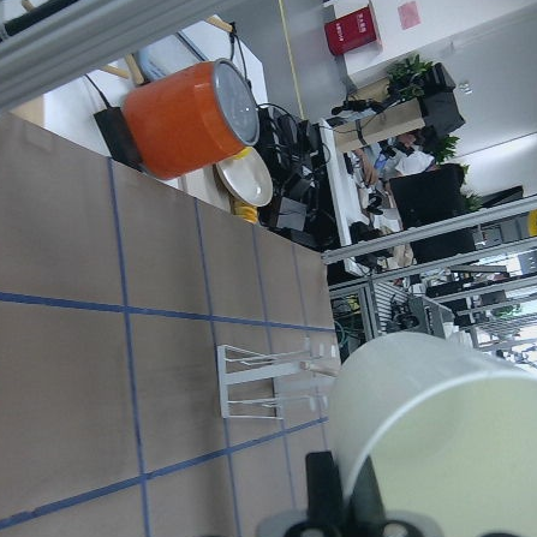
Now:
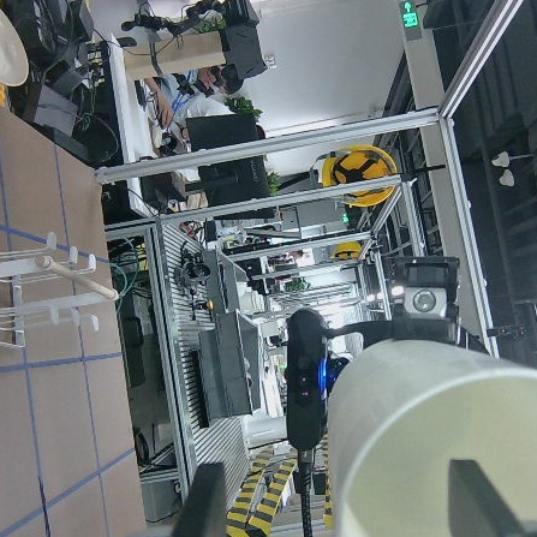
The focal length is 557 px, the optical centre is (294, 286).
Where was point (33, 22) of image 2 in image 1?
[273, 149]
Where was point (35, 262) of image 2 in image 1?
[298, 365]
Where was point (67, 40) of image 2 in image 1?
[299, 157]
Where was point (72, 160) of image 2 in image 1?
[305, 251]
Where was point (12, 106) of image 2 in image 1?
[260, 217]
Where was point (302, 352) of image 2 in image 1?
moved
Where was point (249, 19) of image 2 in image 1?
[446, 86]
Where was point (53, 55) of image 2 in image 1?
[288, 171]
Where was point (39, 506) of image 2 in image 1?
out of view
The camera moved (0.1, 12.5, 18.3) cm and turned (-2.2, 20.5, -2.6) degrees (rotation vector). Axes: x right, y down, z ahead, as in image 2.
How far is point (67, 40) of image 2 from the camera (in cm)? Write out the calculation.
In image 1: (299, 157)
Lens distortion: small
With the camera's turn undone = (299, 157) rotated by (2.2, -20.5, 2.6) degrees = (98, 121)
Disparity in y = 121 - 40 = 81 px
Pixels from centre = 121 - 286 = -165 px
Depth = (focal length * move down - pixels from centre * move ahead) / disparity = (557 * 12.5 - (-165) * 18.3) / 81 = (6962.5 - (-3019.5)) / 81 = 9982 / 81 = 123.2 cm
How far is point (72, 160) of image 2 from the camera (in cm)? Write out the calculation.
In image 1: (305, 251)
Lens distortion: small
With the camera's turn undone = (305, 251) rotated by (2.2, -20.5, 2.6) degrees = (100, 222)
Disparity in y = 222 - 160 = 62 px
Pixels from centre = 222 - 286 = -64 px
Depth = (focal length * move down - pixels from centre * move ahead) / disparity = (557 * 12.5 - (-64) * 18.3) / 62 = (6962.5 - (-1171.2)) / 62 = 8133.7 / 62 = 131.2 cm
